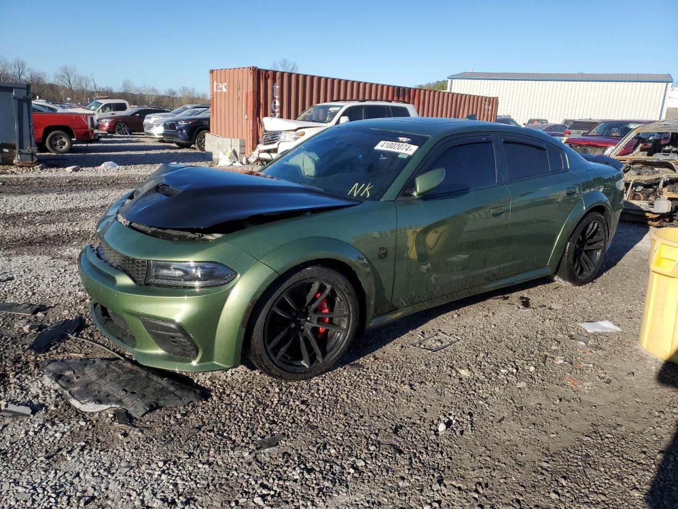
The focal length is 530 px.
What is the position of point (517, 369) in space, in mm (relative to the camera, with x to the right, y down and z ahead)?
(1233, 795, 3658)

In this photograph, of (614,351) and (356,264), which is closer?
(356,264)

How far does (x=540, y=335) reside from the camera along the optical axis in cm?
425

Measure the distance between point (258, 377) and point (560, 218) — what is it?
3079 millimetres

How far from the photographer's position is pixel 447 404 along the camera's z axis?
10.4ft

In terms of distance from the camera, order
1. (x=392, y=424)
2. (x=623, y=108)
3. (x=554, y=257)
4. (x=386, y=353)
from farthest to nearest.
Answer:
(x=623, y=108) → (x=554, y=257) → (x=386, y=353) → (x=392, y=424)

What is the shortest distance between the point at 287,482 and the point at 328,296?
1.22m

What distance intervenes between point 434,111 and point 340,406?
18.1 metres

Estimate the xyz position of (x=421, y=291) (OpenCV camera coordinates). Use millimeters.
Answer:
(597, 265, 3818)

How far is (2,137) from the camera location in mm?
11938

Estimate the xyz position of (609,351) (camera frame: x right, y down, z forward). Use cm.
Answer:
(206, 74, 403)

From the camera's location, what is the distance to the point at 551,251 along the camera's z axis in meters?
4.83

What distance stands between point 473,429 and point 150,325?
74.2 inches

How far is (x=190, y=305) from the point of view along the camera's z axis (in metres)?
2.84

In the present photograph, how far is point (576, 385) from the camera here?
11.5ft

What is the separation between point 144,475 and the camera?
245 centimetres

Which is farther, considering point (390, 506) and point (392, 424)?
point (392, 424)

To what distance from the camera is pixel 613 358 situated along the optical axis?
12.9 ft

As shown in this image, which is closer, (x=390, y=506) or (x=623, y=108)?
(x=390, y=506)

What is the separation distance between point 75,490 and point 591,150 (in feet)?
49.4

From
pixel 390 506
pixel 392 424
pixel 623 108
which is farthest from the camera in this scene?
pixel 623 108

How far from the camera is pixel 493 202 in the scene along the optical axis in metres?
4.14

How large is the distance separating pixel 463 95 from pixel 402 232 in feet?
62.6
